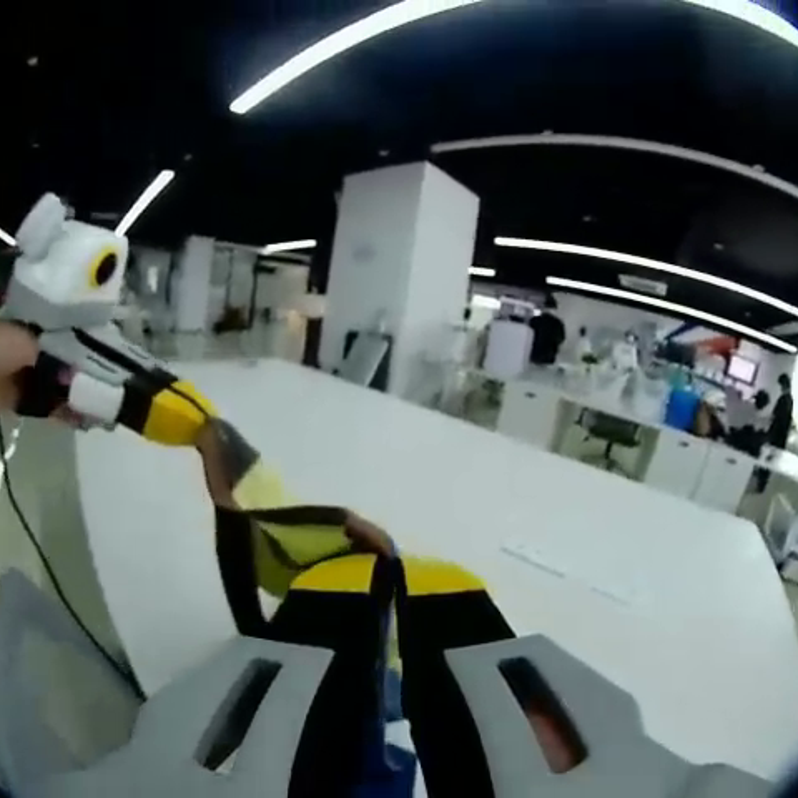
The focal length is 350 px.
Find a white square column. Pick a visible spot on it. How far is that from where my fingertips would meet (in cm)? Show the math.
Where the fingertips would meet: pixel (417, 544), depth ≈ 12.8 cm
White square column: pixel (403, 250), depth ≈ 290.9 cm
Ahead = object depth − fingertip depth = 290.9 − 12.8 = 278.1 cm
Right of the fingertips ≈ 12.1 cm
Down from the fingertips ≈ -137.5 cm
Total distance = √(ahead² + right² + down²) = √(278.1² + 12.1² + (-137.5)²) = 310.5 cm
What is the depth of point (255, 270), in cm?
655.1
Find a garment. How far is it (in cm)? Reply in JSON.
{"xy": [551, 333], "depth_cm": 405.1}
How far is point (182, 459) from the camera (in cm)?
69.4
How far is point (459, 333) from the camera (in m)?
2.745
